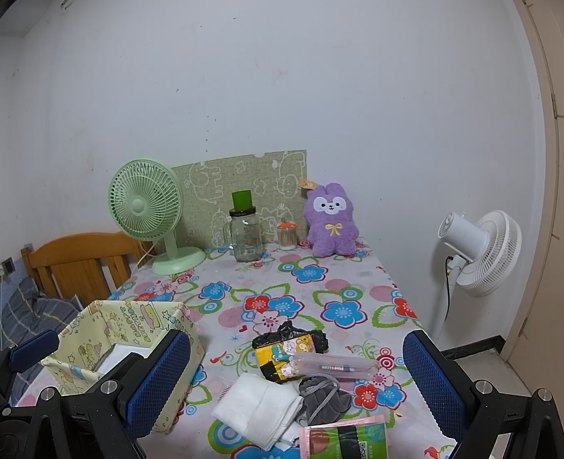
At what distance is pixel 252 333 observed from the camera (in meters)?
0.39

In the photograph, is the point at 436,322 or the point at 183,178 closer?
the point at 183,178

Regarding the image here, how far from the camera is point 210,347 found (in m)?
0.36

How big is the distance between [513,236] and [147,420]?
2.613 ft

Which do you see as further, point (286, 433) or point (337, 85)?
point (337, 85)

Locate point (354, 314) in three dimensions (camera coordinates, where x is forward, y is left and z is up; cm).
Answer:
(40.5, -12.4, -14.4)

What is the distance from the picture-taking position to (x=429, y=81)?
631mm

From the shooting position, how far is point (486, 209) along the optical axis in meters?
0.73

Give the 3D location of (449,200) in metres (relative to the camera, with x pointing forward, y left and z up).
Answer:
(0.740, -0.571, 0.117)

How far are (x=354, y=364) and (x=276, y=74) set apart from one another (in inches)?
29.63

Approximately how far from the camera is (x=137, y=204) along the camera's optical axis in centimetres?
54.6

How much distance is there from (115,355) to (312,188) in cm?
64.4

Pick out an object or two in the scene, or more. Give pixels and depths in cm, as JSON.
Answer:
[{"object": "purple plush rabbit", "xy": [332, 220], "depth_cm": 65.6}, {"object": "yellow fabric box", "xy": [134, 319], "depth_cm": 32.8}, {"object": "folded white cloth", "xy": [258, 406], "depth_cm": 21.5}, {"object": "yellow-black cartoon pouch", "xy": [285, 354], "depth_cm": 28.3}, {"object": "grey drawstring pouch", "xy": [324, 398], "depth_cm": 22.0}, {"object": "green-pink tissue pack", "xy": [347, 447], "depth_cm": 15.6}]

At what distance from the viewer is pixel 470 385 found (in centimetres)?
5.5

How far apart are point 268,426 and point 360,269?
0.43m

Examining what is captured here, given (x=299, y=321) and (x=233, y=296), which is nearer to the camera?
(x=299, y=321)

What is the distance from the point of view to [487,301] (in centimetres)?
84.8

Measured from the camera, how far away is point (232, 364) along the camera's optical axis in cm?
32.2
